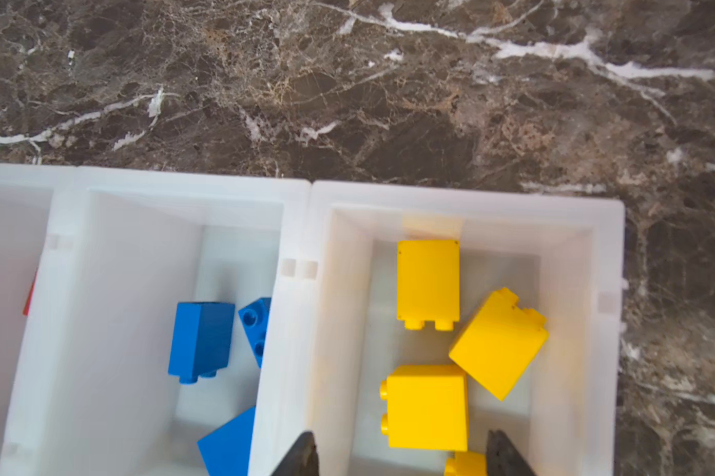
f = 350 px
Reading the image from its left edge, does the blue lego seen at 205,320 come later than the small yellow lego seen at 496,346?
no

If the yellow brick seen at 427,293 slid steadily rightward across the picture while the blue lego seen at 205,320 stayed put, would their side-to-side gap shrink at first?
no

